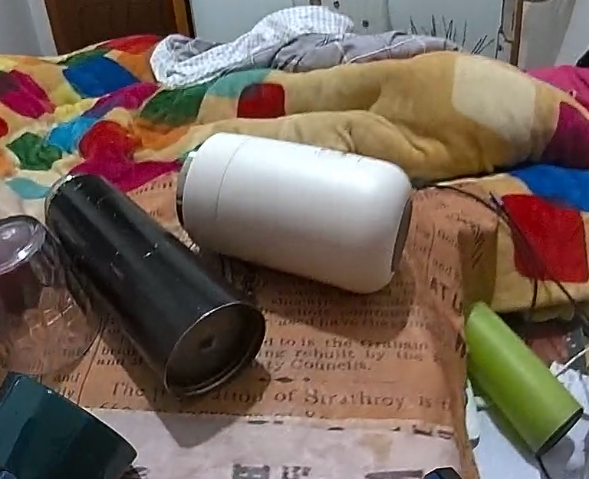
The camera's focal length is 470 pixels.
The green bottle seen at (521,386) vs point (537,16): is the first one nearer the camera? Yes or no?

yes

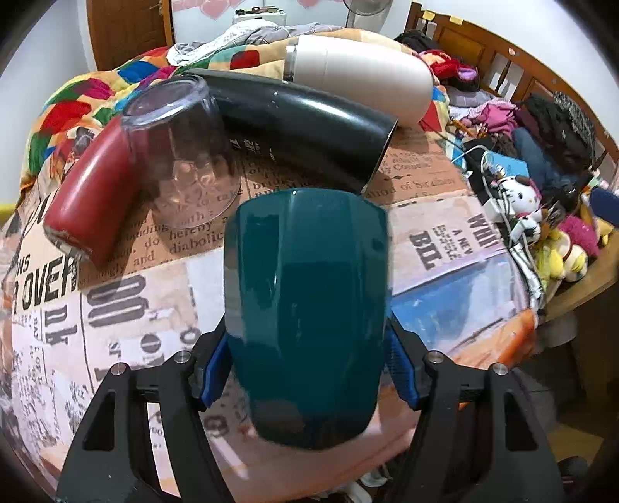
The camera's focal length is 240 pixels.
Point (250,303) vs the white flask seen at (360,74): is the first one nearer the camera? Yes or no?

yes

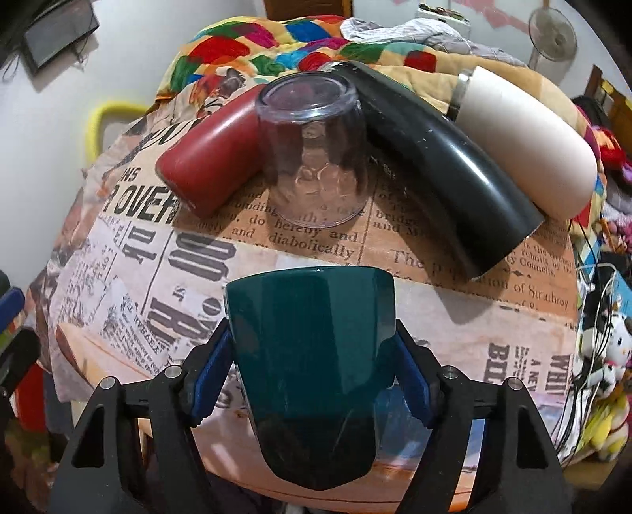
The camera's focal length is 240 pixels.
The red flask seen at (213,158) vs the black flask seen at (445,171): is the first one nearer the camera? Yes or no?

no

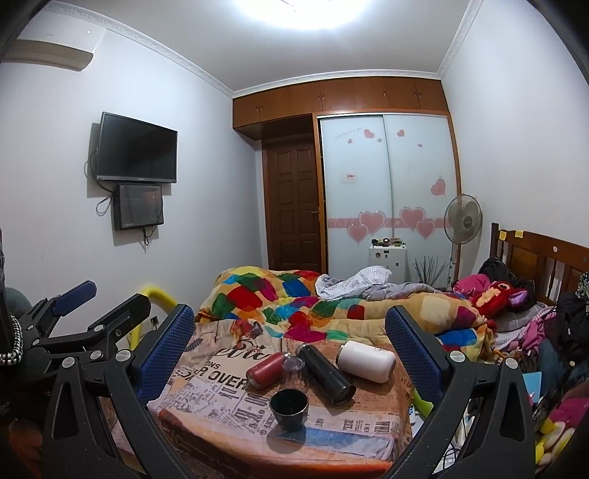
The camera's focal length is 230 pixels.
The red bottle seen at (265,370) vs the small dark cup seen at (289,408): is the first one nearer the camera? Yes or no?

no

